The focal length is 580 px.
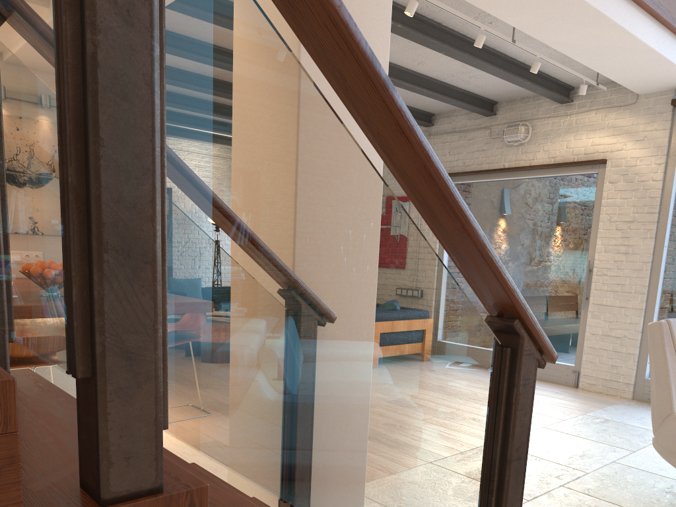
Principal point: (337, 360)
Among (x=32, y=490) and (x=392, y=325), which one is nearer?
(x=32, y=490)

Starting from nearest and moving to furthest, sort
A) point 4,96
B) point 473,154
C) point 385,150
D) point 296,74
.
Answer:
point 4,96 < point 296,74 < point 385,150 < point 473,154

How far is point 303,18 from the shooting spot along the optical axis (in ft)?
3.00

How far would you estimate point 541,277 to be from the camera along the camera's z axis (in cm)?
635

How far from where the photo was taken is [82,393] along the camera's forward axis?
79 centimetres

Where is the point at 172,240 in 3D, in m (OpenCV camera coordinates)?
(-0.23, -0.17, 0.81)

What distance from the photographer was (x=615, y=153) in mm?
5565

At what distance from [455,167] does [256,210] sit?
6.60 m

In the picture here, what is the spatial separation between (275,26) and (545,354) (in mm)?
1538

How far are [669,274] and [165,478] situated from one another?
18.8ft

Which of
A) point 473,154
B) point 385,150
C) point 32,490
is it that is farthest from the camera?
point 473,154

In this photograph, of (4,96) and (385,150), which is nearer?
(4,96)

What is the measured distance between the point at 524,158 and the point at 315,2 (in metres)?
6.02

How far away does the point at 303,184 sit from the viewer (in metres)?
0.95

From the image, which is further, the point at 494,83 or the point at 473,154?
the point at 473,154

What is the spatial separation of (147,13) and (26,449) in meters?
0.70

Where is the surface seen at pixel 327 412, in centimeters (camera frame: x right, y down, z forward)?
(-2, 10, 107)

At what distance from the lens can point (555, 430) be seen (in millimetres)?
4503

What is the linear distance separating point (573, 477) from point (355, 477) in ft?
9.14

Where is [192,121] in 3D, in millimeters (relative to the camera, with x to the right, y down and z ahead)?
(-203, -333, 803)

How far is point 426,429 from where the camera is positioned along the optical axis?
1274 millimetres

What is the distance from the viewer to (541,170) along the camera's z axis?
6.18 meters

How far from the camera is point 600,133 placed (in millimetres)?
5654
